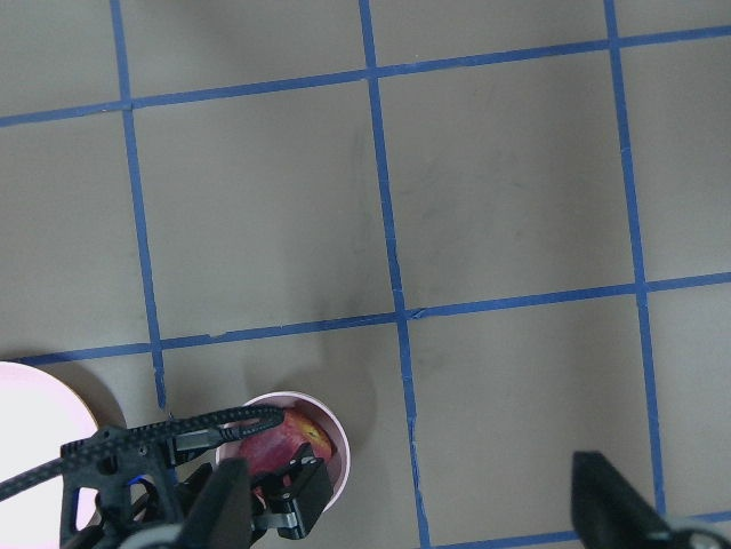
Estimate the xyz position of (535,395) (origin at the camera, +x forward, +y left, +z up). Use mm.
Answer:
(522, -165, -117)

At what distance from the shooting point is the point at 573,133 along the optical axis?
51.3 centimetres

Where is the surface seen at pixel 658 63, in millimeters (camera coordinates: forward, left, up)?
(509, -281, 205)

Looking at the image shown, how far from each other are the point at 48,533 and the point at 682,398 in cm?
64.3

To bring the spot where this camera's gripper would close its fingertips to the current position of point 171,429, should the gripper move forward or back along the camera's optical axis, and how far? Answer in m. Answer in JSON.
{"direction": "forward", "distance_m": 0.178}

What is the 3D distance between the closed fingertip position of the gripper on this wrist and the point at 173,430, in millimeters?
229

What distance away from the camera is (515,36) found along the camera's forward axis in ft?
1.674

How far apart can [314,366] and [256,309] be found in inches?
3.17

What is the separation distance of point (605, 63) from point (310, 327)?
15.12 inches

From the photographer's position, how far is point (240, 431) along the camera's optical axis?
0.390 meters

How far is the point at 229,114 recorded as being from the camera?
1.692 feet

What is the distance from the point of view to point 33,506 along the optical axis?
52.9cm

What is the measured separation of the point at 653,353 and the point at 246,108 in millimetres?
465

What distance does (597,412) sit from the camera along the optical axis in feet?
1.712

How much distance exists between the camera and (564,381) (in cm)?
52.1

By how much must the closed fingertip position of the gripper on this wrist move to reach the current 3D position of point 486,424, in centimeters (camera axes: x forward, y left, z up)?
(36.3, -10.5, -8.9)

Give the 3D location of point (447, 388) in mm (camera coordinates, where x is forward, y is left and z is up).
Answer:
(523, -79, -110)

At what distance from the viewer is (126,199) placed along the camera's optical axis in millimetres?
520

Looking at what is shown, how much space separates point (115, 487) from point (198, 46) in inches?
15.85

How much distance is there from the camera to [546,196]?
0.515m

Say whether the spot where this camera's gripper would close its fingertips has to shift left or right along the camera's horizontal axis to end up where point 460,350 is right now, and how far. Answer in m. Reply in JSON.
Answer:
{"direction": "right", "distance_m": 0.080}

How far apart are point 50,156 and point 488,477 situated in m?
0.535
